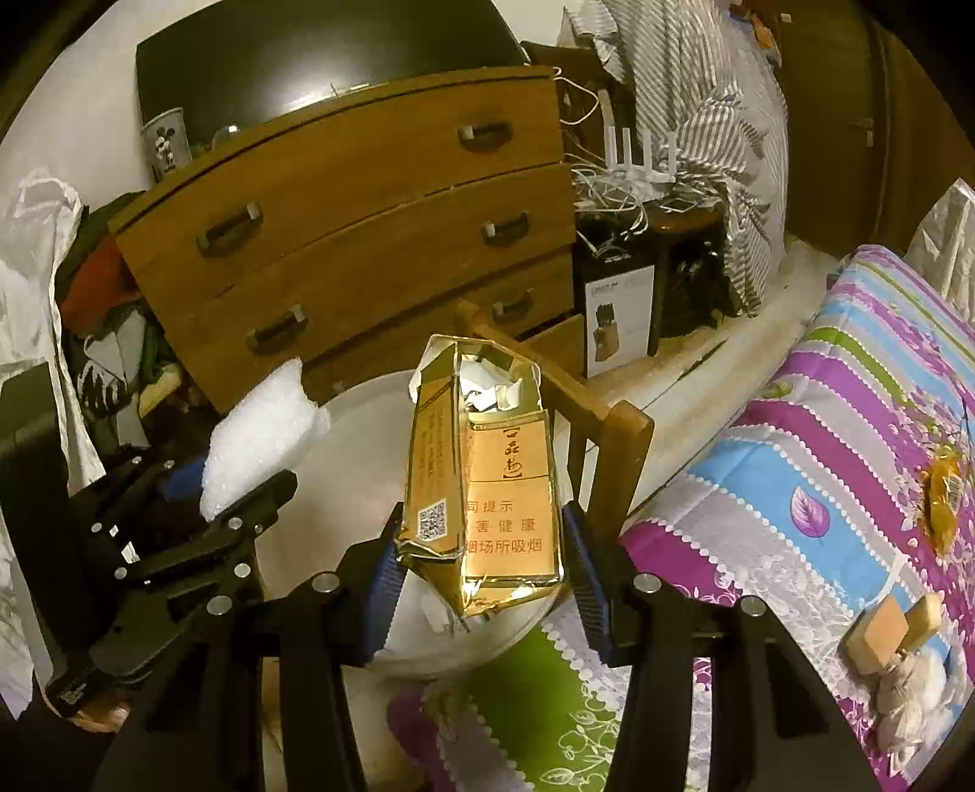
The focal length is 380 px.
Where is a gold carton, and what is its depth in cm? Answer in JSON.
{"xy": [482, 518], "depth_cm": 11.5}
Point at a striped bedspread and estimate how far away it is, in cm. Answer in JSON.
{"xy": [797, 512], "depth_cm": 20.7}
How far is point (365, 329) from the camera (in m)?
0.62
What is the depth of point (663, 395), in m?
0.95
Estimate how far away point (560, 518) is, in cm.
11.3
